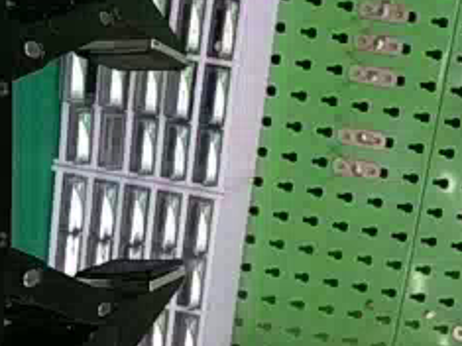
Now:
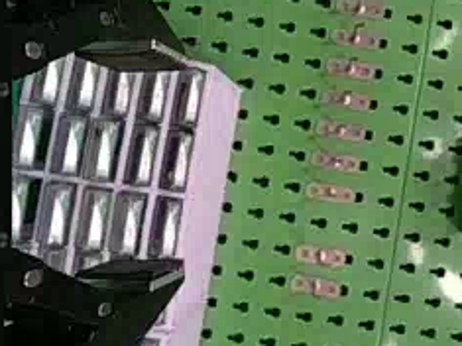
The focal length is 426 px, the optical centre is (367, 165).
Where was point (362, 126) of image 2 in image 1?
[406, 8]
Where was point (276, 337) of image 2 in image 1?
[318, 216]
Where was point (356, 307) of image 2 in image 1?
[395, 190]
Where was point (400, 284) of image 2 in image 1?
[439, 168]
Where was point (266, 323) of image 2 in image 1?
[309, 202]
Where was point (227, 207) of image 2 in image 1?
[270, 90]
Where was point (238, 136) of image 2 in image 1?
[281, 18]
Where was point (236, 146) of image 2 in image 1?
[279, 28]
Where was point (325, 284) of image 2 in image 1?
[365, 166]
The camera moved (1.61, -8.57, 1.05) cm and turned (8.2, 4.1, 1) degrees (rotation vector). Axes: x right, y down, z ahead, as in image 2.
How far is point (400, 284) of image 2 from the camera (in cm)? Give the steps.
Same point in image 1: (439, 168)
Lens distortion: small
With the camera's turn undone = (439, 168) rotated by (-8.2, -4.1, -1) degrees = (409, 228)
Disparity in y = 228 - 284 = -56 px
Pixels from centre = 228 - 165 = 63 px
Depth = (focal length × move down - pixels from centre × move ahead) / disparity = (426 × (-8.57) - 63 × 1.05) / (-56) = (-3650.82 - 66.15) / (-56) = -3716.97 / (-56) = 66.4 cm
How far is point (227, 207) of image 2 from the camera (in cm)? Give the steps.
Same point in image 1: (270, 90)
Lens distortion: small
With the camera's turn undone = (270, 90) rotated by (-8.2, -4.1, -1) degrees = (238, 153)
Disparity in y = 153 - 207 = -54 px
Pixels from centre = 153 - 165 = -12 px
Depth = (focal length × move down - pixels from centre × move ahead) / disparity = (426 × (-8.57) - (-12) × 1.05) / (-54) = (-3650.82 - (-12.6)) / (-54) = -3638.22 / (-54) = 67.4 cm
